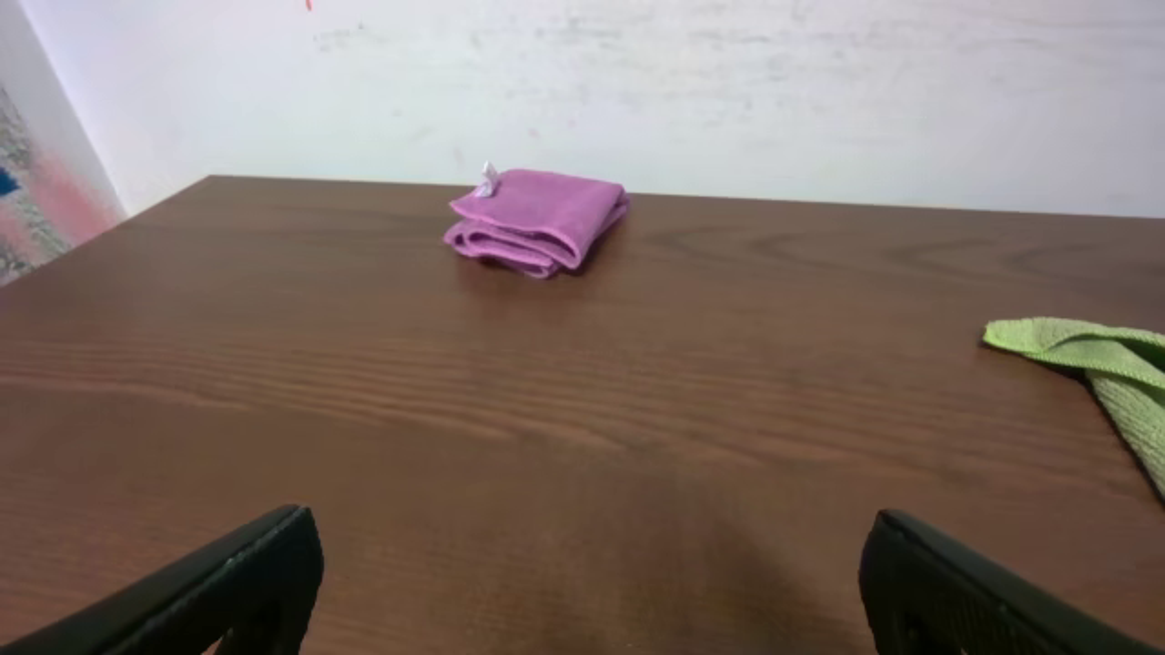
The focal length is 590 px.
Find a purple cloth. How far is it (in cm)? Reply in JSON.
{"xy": [532, 226], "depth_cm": 45.3}
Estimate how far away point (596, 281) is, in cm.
46.8
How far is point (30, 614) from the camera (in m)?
0.250
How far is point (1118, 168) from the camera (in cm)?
54.2
